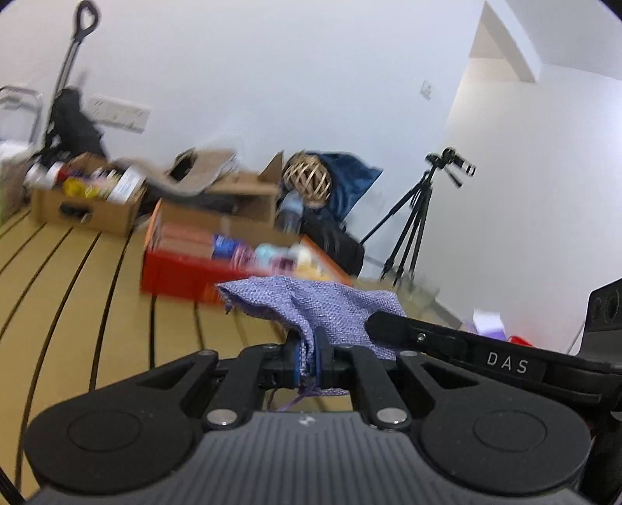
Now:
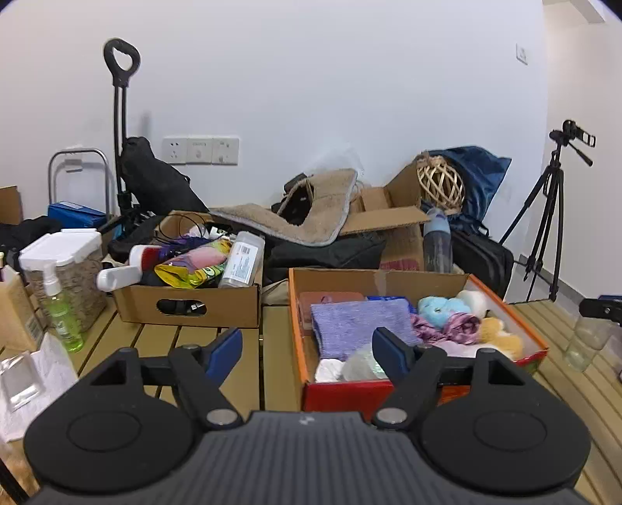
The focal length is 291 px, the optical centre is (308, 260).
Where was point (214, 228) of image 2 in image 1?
[113, 171]
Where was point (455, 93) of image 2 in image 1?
[348, 109]
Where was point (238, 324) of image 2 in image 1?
[113, 230]
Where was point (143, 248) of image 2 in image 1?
[59, 166]
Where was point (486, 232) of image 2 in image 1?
[343, 226]
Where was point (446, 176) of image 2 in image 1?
[316, 173]
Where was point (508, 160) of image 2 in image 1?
[379, 172]
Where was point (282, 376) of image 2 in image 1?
[134, 266]
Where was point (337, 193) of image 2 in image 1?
[213, 163]
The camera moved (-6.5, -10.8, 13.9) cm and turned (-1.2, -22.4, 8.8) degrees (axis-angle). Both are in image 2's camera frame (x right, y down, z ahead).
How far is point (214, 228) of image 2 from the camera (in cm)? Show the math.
In image 1: (113, 171)
Lens distortion: too large to triangulate
Depth by eye ≈ 59.0 cm
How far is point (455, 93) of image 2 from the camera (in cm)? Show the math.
In image 1: (348, 109)
Lens distortion: too large to triangulate
Depth by eye ≈ 86.0 cm
